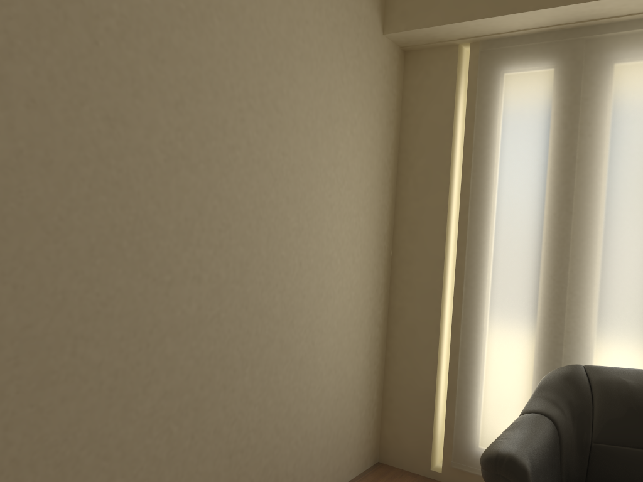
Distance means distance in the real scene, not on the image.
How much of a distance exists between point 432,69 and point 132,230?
224 centimetres

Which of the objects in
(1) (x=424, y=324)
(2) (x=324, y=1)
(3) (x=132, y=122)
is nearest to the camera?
(3) (x=132, y=122)

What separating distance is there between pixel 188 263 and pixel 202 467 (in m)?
0.83

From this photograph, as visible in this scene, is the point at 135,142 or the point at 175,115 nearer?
the point at 135,142

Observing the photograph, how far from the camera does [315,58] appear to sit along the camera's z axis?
2.69 metres

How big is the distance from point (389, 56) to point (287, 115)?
1.09 metres

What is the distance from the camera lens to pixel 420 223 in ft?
11.2

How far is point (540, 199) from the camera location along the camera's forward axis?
3.01 metres

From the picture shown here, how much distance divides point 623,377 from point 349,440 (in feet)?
4.88

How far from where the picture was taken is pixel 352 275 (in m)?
3.12

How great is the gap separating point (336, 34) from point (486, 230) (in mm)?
1352

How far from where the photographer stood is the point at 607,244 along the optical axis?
2823 mm

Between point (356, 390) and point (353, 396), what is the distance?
0.05 metres

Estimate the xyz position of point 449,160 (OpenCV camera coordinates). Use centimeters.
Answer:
(76, -48, 331)

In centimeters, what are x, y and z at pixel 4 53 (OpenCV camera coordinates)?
(-85, -51, 150)

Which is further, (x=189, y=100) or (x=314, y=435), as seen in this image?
(x=314, y=435)

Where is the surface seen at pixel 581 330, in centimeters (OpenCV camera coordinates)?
(134, 46, 288)

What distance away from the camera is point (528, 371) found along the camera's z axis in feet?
9.91

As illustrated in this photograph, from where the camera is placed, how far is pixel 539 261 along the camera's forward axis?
3004 millimetres

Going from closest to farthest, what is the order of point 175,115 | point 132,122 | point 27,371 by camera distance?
point 27,371 < point 132,122 < point 175,115

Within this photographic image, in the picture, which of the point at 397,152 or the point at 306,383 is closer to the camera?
the point at 306,383

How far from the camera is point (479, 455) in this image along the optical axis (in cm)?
316

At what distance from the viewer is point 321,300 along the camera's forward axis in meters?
2.87
